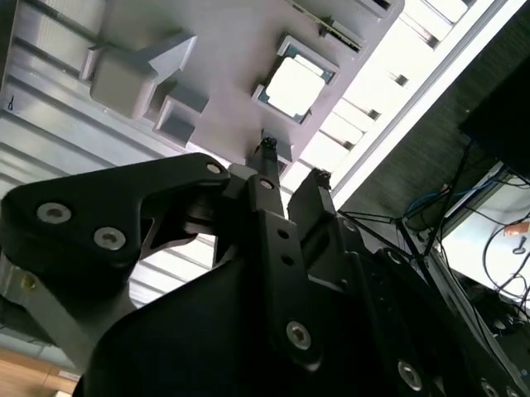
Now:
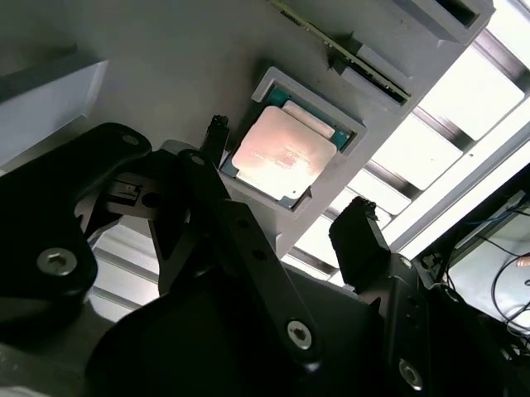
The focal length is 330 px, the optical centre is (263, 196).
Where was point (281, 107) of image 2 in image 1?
[293, 58]
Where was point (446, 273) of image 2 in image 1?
[440, 242]
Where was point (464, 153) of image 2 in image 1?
[403, 87]
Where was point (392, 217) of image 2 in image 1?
[363, 132]
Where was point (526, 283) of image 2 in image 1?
[514, 251]
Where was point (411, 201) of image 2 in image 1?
[374, 121]
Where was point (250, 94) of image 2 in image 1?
[276, 52]
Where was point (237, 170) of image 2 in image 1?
[268, 97]
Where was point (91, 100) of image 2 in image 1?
[185, 59]
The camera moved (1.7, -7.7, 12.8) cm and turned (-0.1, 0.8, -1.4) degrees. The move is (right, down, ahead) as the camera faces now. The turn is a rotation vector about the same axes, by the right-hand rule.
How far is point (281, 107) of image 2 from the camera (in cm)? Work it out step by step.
Same point in image 1: (293, 58)
Lens distortion: small
With the camera's turn undone = (293, 58) rotated by (0.1, -0.8, 1.4) degrees = (292, 58)
Disparity in y = 58 - 107 = -49 px
Pixels from centre = 58 - 196 = -138 px
Depth = (focal length × move down - pixels from centre × move ahead) / disparity = (330 × (-7.7) - (-138) × 12.8) / (-49) = (-2541 - (-1766.4)) / (-49) = -774.6 / (-49) = 15.8 cm
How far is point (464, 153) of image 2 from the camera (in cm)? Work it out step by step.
Same point in image 1: (403, 87)
Lens distortion: small
With the camera's turn undone = (403, 87) rotated by (0.1, -0.8, 1.4) degrees = (400, 90)
Disparity in x = 400 - 464 = -64 px
Pixels from centre = 400 - 263 = 137 px
Depth = (focal length × move right - pixels from centre × move ahead) / disparity = (330 × 1.7 - 137 × 12.8) / (-64) = (561 - 1753.6) / (-64) = -1192.6 / (-64) = 18.6 cm
